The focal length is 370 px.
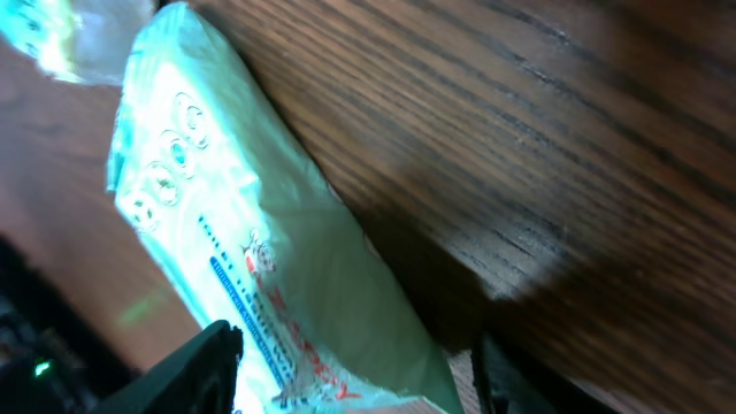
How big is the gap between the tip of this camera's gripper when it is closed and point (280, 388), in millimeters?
27

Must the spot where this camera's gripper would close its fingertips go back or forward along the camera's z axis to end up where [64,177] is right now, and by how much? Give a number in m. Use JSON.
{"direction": "forward", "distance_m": 0.104}

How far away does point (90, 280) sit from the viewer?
0.249 metres

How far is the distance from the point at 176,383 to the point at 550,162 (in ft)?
0.260

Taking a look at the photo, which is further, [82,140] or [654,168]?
[82,140]

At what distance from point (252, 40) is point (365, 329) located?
79mm

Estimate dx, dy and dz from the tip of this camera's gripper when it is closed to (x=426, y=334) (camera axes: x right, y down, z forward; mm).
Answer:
(17, 0, 7)

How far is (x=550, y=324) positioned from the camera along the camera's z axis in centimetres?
8.4

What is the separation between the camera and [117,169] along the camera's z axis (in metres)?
0.117

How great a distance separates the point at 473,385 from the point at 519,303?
0.034 metres

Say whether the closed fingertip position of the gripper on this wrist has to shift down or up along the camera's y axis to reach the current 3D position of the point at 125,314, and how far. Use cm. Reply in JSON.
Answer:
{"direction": "down", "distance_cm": 3.5}

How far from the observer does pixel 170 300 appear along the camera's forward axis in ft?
0.627

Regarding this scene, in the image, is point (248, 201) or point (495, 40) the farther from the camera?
point (248, 201)

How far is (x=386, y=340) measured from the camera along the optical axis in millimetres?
94

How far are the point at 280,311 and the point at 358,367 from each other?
2.3cm

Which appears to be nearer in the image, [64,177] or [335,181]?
[335,181]

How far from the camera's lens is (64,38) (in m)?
0.094

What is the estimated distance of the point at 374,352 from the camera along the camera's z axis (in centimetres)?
9.2

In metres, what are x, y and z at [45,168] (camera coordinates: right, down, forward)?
(-0.181, -0.021, 0.209)

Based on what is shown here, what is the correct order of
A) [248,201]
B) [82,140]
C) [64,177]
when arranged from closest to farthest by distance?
[248,201] < [82,140] < [64,177]

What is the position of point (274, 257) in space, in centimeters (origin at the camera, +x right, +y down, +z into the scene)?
(-2.2, 1.2, 9.0)

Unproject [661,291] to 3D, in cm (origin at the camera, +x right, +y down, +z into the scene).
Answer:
(5.6, 1.6, 6.9)

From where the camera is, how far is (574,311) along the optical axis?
8.0 cm

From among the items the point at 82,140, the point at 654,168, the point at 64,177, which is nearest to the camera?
the point at 654,168

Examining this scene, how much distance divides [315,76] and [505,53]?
0.044 meters

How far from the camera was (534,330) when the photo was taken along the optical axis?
0.087 meters

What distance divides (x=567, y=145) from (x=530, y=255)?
2.5cm
